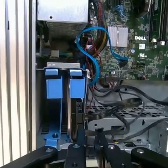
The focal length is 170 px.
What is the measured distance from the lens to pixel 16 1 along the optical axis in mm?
344

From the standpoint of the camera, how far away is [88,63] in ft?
0.990

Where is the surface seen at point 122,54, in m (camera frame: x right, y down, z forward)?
(0.084, -0.063, 0.371)

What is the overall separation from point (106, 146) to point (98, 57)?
27.1cm

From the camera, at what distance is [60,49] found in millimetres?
346

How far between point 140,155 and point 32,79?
0.154 m

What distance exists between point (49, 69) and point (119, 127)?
0.555 ft

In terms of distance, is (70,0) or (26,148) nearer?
(70,0)

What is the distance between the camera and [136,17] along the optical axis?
34.1 centimetres

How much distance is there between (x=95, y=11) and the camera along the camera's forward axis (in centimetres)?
29.0

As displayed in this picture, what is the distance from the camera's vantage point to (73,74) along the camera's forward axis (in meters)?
0.220

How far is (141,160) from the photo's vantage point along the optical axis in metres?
0.090

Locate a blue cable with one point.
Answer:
(89,57)

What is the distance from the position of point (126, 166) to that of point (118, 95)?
12.42 inches

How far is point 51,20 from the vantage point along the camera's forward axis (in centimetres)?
20.2

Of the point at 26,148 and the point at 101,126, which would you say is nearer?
the point at 101,126

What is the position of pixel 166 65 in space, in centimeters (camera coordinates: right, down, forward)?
(19.1, -4.2, 39.3)
